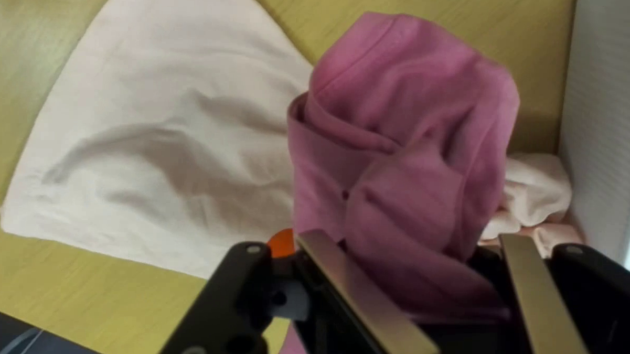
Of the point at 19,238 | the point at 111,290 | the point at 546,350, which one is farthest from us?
the point at 111,290

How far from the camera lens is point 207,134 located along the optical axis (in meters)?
0.290

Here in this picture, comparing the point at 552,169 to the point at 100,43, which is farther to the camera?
the point at 552,169

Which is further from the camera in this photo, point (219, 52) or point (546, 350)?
point (219, 52)

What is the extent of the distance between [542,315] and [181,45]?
250 mm

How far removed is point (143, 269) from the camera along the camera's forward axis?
358mm

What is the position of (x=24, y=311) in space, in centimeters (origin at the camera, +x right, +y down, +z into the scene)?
(-27.9, 13.0, 37.6)

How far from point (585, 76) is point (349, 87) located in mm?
205

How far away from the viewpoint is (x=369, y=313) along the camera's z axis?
0.086 m

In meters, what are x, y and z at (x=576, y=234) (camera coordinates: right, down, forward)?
(0.202, 0.045, 0.294)

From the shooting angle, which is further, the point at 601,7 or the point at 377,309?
the point at 601,7

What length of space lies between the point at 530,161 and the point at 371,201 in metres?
0.230

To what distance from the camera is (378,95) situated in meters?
0.145

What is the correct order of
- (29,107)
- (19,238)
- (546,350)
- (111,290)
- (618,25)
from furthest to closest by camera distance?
(111,290), (19,238), (29,107), (618,25), (546,350)

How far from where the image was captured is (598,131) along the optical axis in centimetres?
25.3

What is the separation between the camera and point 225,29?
252 mm

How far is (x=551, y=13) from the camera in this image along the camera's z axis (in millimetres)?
253

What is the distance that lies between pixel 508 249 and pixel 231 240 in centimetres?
26.0

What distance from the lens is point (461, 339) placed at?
8.5 cm

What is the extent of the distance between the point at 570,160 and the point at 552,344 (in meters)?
0.263

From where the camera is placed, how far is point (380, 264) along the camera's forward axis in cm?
11.7

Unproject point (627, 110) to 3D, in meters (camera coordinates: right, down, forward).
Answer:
(0.187, -0.040, 0.227)

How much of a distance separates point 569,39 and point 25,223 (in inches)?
16.95
